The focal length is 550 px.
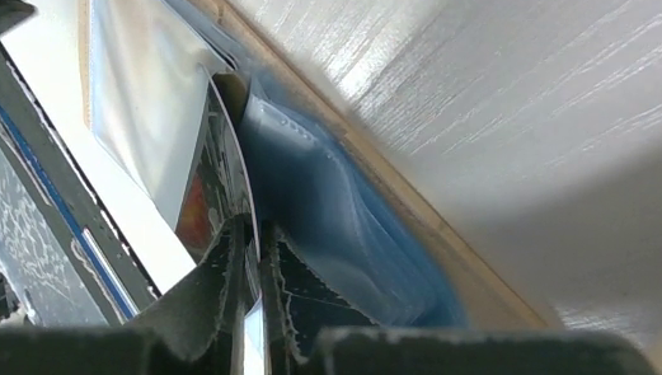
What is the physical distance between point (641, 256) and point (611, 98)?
0.025 metres

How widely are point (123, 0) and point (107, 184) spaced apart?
0.119m

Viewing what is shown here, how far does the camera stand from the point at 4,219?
499 millimetres

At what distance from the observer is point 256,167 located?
5.45 inches

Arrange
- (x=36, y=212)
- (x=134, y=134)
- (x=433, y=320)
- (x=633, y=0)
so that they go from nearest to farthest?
(x=633, y=0), (x=433, y=320), (x=134, y=134), (x=36, y=212)

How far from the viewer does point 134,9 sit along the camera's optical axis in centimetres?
14.9

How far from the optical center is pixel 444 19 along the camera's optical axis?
0.090 metres

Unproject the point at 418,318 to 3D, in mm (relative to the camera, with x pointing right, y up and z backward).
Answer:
(18, -28, -120)

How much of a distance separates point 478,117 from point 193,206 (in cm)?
10.7

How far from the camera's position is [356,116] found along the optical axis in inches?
4.46

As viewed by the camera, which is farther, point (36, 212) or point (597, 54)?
point (36, 212)

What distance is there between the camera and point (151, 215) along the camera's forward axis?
8.77 inches

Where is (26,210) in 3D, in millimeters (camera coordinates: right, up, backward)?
(-231, -18, -391)

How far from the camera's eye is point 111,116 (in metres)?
0.193

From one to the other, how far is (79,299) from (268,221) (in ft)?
1.046

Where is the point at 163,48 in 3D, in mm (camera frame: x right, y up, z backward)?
(-47, 39, -147)

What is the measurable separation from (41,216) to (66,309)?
5.02 inches

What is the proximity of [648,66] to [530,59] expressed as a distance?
0.015 m

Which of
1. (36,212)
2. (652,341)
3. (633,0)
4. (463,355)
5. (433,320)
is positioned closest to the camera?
(463,355)

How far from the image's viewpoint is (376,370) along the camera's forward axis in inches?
1.32

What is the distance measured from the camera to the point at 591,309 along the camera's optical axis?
9.7 centimetres

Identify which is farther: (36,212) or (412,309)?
(36,212)
